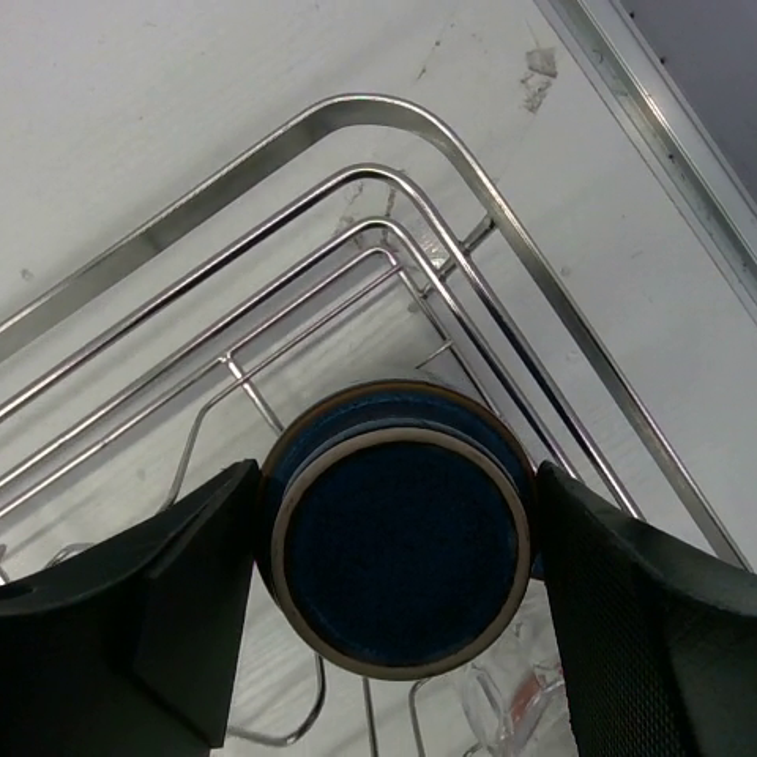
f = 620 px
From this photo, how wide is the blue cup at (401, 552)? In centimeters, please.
5.6
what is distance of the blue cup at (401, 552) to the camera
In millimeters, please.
120
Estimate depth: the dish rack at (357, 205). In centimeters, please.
22.4
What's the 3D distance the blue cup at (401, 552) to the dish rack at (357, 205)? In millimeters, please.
143
